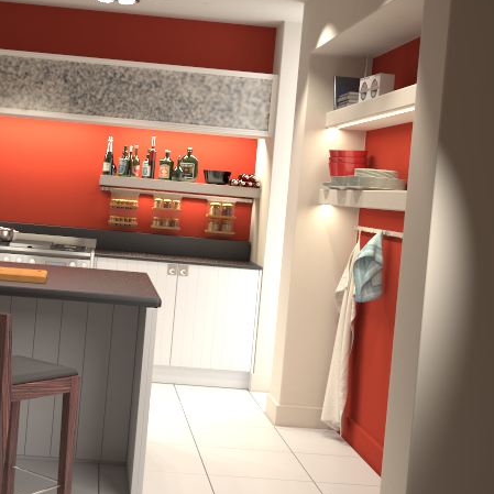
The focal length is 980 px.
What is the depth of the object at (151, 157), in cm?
841.3
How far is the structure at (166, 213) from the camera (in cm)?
856.9
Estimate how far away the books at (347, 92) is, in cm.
659.8
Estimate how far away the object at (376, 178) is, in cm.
576.0
